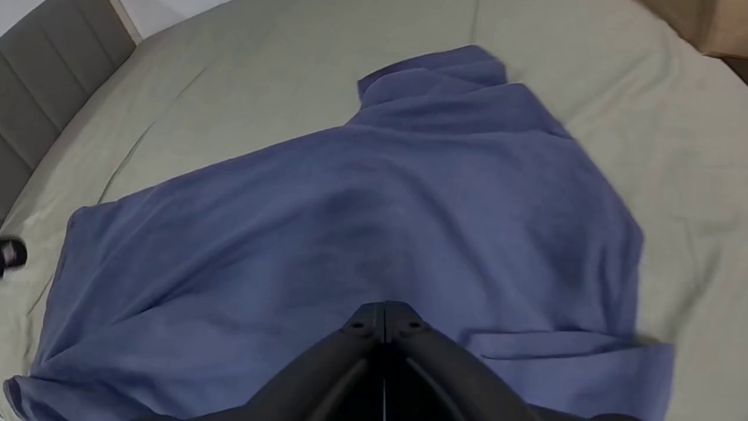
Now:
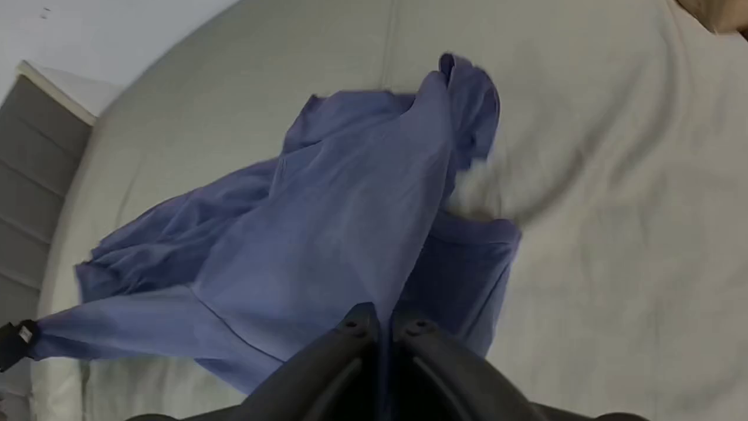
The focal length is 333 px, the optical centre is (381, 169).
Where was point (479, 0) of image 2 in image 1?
[541, 5]
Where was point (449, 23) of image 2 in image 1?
[521, 12]
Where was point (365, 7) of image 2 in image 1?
out of view
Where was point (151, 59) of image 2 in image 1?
[222, 1]
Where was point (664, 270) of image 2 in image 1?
[670, 150]
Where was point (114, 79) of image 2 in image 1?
[176, 9]
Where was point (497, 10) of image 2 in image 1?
[555, 12]
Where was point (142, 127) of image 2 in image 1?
[213, 41]
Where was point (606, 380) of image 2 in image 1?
[646, 202]
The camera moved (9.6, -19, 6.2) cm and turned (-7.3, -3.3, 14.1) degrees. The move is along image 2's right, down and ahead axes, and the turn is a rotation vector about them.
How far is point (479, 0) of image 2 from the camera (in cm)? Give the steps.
Same point in image 1: (541, 5)
Lens distortion: too large to triangulate
Estimated depth ≈ 35.9 cm
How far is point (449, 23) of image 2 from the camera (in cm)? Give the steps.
Same point in image 1: (521, 12)
Lens distortion: too large to triangulate
Estimated depth ≈ 35.7 cm
